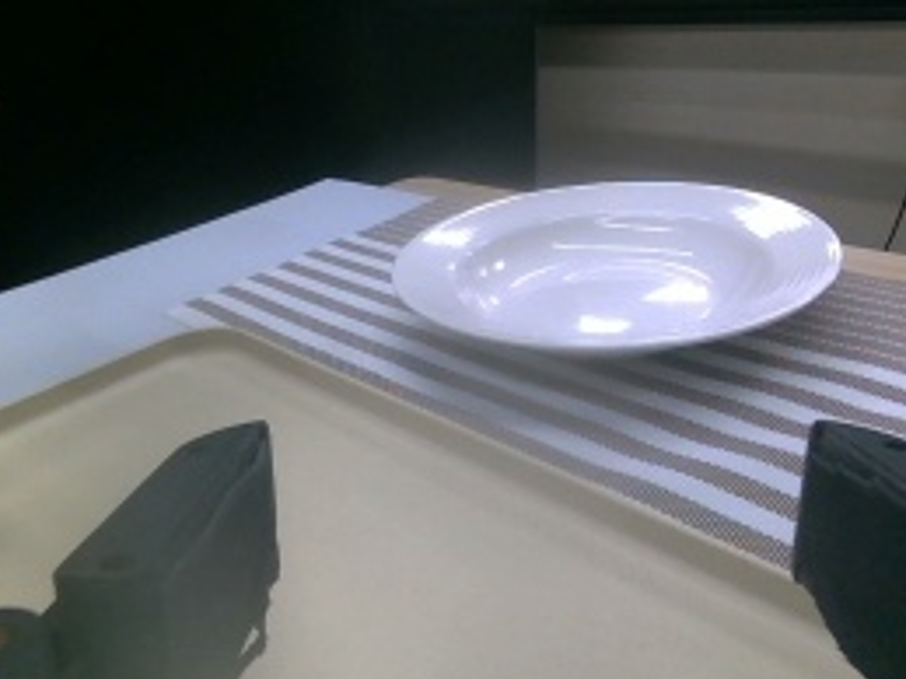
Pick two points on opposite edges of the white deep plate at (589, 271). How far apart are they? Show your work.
Actual size ≈ 20.2 cm
Edge pixels: (397, 267), (837, 267)
Size in pixels = 837 - 397 = 440 px
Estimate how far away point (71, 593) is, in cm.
6.3
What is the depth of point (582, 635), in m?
0.211
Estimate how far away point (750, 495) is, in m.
0.259
